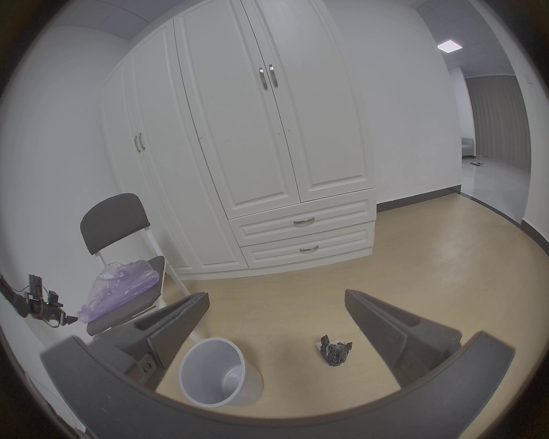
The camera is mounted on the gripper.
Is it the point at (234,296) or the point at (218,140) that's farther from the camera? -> the point at (234,296)
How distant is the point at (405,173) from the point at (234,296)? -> 174.6 centimeters
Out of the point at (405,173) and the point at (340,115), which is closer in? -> the point at (340,115)
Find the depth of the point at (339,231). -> 77.2 centimeters
